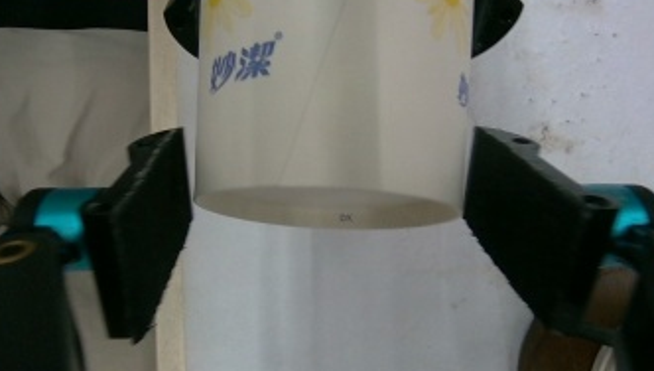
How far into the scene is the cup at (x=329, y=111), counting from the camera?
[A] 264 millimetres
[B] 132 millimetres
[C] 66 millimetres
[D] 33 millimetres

[C]

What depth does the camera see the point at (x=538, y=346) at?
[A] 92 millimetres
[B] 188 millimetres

[B]

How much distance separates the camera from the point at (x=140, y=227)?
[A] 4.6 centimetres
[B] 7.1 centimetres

[B]

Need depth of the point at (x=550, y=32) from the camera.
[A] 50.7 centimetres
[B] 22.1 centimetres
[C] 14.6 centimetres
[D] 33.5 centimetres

[B]

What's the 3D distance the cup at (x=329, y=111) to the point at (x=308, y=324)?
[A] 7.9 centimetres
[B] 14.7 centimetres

[B]

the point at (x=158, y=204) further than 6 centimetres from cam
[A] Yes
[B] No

[A]

